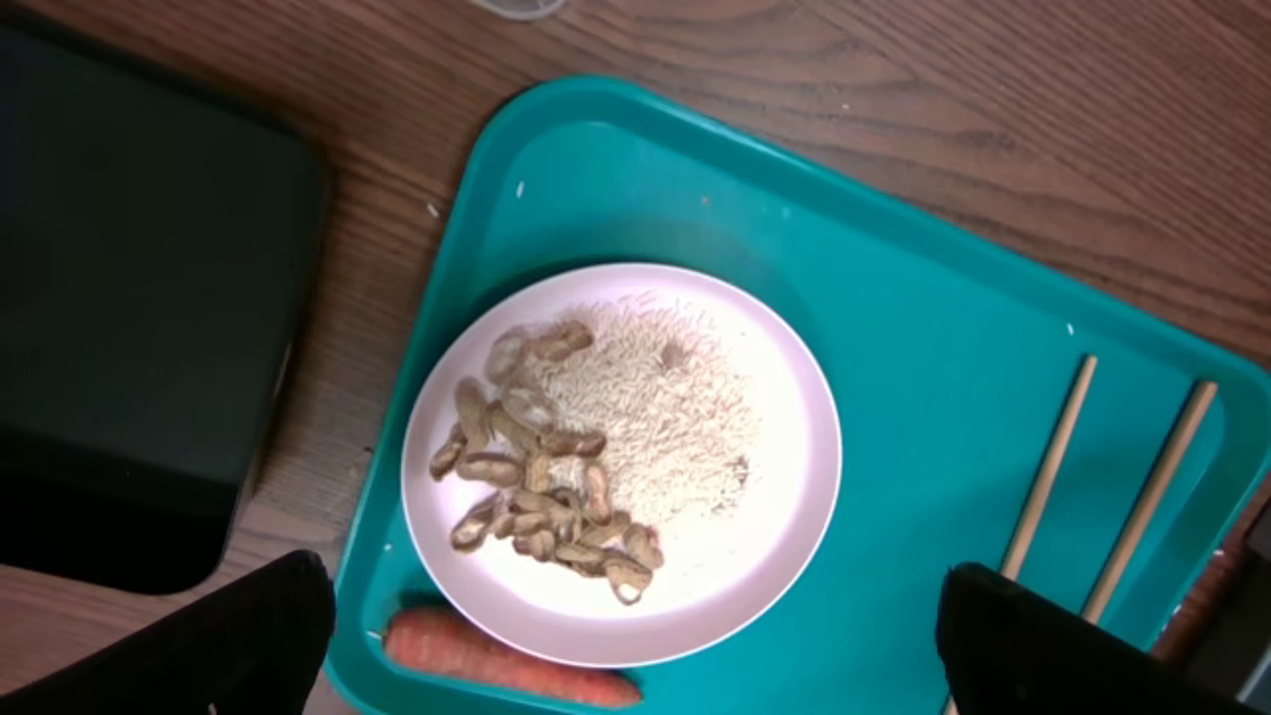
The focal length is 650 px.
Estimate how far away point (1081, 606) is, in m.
0.351
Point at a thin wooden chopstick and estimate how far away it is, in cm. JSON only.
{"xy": [1202, 396], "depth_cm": 31.7}
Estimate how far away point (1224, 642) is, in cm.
35.9
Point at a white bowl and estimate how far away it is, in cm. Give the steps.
Location: (549, 612)
Endpoints: (404, 465), (841, 465)
Size in the image = 841 - 404 = 437 px
Physical size ≈ 18.5 cm
Distance from the camera = focal length · physical size / size in the image = 650 · 18.5 / 437 = 27.5 cm
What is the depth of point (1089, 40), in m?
0.270
